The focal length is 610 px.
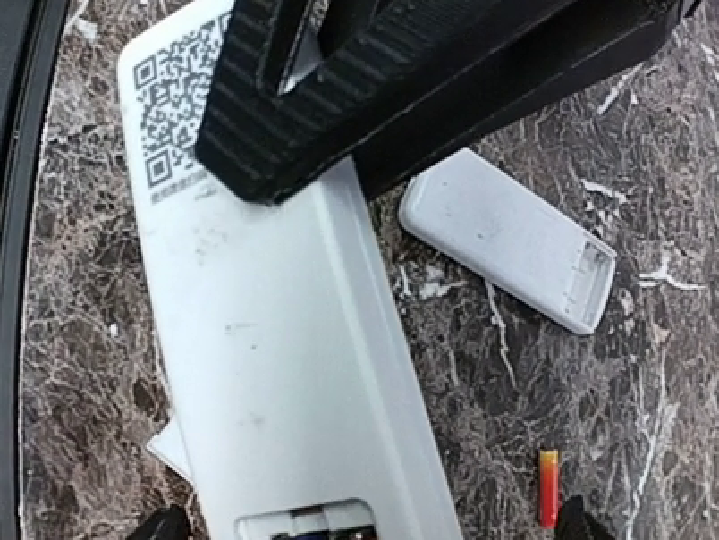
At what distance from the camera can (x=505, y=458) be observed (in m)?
0.307

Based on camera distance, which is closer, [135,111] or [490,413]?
[135,111]

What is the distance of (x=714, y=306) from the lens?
0.384m

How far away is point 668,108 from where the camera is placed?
1.302 feet

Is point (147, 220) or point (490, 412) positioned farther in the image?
point (490, 412)

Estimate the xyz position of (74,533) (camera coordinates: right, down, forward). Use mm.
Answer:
(-123, 115, 230)

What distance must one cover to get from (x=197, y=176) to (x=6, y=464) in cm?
20.7

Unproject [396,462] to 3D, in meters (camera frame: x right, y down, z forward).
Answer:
(0.005, 0.025, 0.079)

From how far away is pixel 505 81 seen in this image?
0.320 ft

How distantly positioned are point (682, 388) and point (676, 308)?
0.176ft

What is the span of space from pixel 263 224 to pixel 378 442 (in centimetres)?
3.4

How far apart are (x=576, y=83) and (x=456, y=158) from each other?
0.202m

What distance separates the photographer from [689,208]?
1.273ft

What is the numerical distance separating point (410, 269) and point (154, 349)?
12.9 centimetres

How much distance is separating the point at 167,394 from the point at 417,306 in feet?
0.417

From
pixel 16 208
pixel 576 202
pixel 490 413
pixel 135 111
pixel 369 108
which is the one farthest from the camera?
pixel 576 202

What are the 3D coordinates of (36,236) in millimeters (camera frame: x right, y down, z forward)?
(-141, -13, 242)

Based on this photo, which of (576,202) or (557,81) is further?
(576,202)

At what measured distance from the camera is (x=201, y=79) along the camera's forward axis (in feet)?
0.305

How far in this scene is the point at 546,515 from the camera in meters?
0.302

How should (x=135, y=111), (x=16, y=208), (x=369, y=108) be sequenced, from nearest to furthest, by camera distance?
(x=369, y=108) < (x=135, y=111) < (x=16, y=208)

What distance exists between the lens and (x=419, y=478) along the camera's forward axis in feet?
0.268

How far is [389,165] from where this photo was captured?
103 mm
